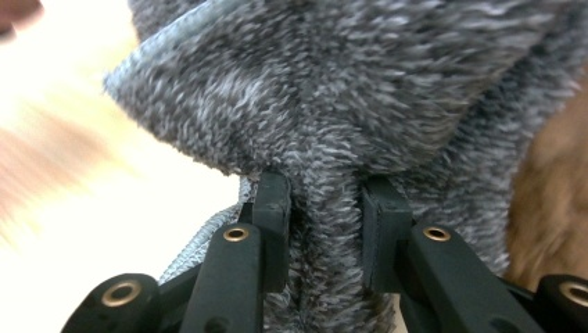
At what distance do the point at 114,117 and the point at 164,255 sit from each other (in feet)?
0.404

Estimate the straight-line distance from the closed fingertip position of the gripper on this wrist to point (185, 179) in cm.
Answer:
11.5

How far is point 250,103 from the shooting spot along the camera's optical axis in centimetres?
8.2

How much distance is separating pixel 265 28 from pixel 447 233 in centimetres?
6.5

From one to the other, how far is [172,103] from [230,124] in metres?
0.016

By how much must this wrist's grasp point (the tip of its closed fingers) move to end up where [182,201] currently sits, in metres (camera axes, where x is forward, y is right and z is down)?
(0.077, -0.079, 0.016)

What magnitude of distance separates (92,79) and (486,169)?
293mm

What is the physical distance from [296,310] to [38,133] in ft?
0.862

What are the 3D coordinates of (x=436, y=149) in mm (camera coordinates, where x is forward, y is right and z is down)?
(76, 36, -4)

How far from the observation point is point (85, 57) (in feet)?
0.884

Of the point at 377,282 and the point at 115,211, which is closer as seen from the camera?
the point at 377,282

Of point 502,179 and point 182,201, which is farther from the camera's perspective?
point 182,201

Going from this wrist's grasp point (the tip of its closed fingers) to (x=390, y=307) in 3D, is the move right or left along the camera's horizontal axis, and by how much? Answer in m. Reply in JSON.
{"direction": "right", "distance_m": 0.019}

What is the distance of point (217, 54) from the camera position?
0.078m

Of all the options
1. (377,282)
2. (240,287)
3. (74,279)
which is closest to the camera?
(240,287)

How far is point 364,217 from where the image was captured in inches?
3.26

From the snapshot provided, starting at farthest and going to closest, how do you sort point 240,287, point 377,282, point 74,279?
point 74,279 > point 377,282 > point 240,287

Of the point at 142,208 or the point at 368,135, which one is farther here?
the point at 142,208

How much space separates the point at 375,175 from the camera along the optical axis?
0.087 m

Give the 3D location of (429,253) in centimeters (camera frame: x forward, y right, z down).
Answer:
(6.2, 2.8, 1.8)

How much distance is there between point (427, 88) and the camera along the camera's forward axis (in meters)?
0.063

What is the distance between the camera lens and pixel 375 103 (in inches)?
2.80

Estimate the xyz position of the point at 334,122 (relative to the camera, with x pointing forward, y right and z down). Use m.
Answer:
(0.080, 0.011, -0.011)

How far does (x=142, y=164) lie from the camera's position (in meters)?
0.208

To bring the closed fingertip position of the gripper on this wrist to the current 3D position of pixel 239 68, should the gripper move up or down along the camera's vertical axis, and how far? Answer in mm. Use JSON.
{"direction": "up", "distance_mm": 32}

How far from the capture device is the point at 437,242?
0.065 metres
